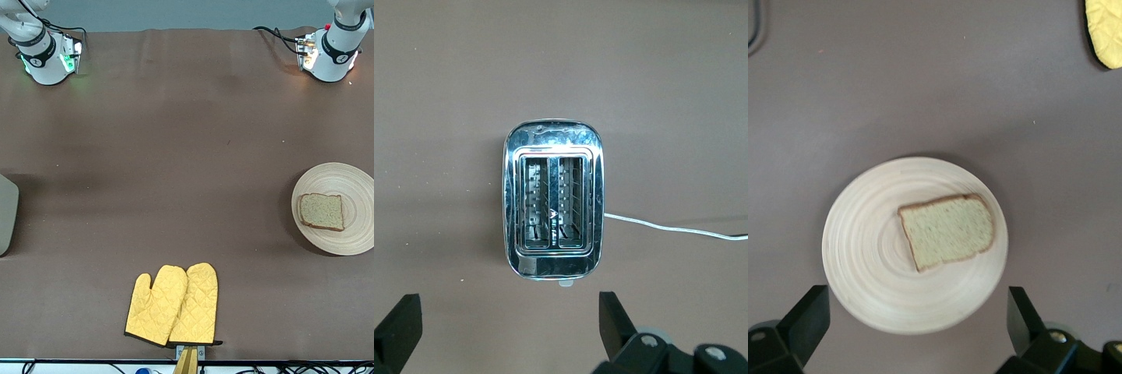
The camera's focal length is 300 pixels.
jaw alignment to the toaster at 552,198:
Right by 4.7 cm, then up by 0.9 cm
